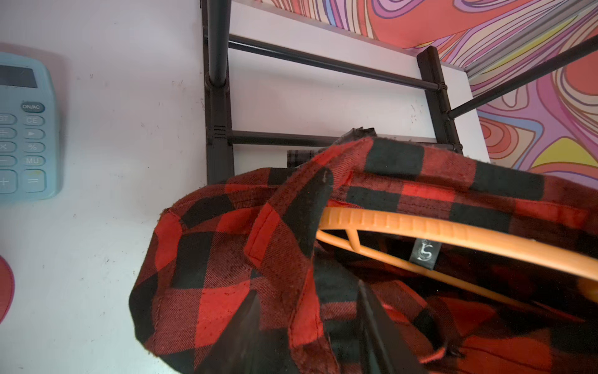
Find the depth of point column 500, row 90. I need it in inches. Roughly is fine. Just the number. 17
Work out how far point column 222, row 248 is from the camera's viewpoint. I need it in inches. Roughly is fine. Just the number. 6
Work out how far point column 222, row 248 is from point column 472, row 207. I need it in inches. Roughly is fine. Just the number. 7
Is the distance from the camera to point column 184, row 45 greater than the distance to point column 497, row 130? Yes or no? No.
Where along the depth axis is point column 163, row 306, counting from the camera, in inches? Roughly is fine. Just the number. 6
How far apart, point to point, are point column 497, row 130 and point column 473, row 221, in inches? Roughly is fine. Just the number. 30
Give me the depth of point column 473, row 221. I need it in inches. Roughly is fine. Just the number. 6
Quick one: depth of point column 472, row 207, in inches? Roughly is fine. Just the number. 6
